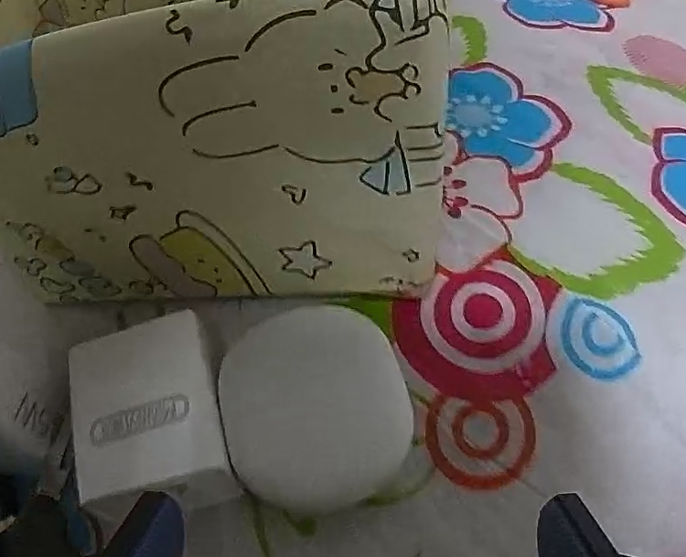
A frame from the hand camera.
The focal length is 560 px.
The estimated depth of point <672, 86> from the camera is 23.3 cm.
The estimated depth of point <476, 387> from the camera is 14.9 cm.
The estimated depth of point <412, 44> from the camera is 9.8 cm.
